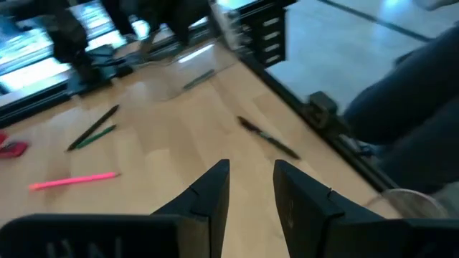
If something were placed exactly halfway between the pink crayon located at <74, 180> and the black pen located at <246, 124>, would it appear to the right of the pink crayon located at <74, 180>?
yes
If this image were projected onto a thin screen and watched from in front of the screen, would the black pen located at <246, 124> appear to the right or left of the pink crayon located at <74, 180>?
right
